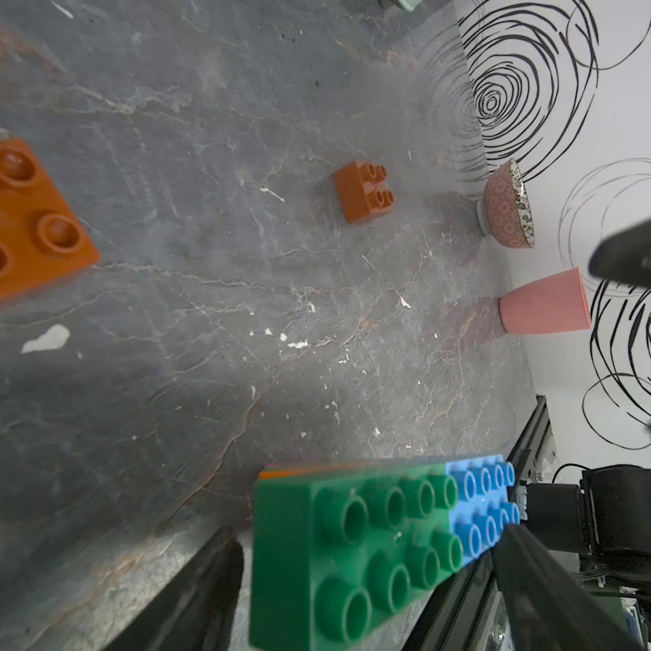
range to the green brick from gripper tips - 18 millimeters
